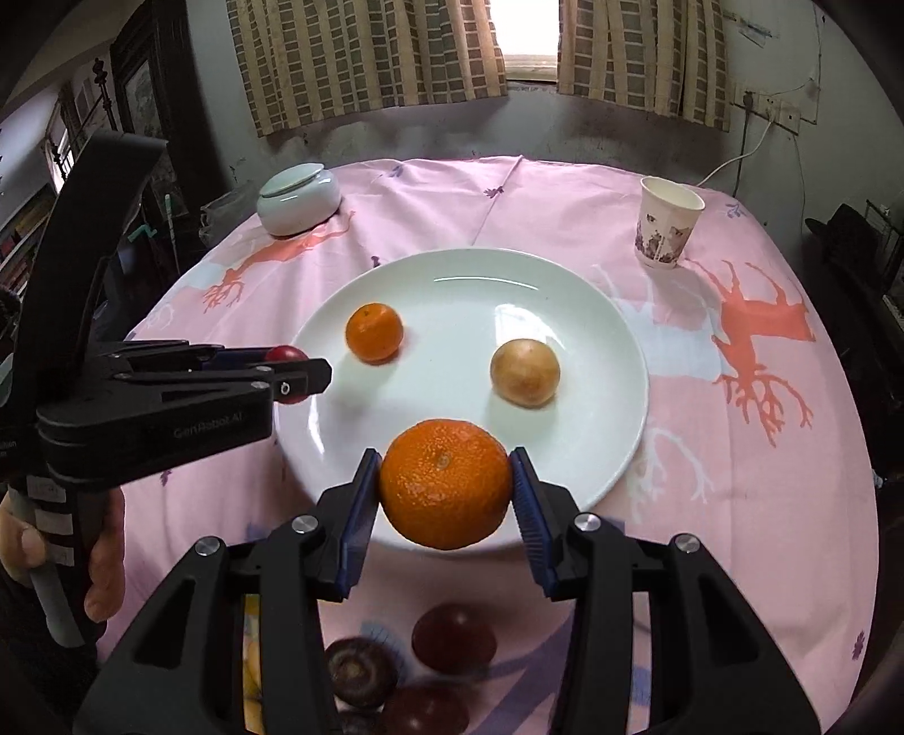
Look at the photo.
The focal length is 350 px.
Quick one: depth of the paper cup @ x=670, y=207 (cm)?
24.8 cm

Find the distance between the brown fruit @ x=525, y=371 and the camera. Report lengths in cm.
20.9 cm

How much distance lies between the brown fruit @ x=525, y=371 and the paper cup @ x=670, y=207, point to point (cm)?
22.3 cm

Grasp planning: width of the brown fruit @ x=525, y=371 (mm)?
44 mm

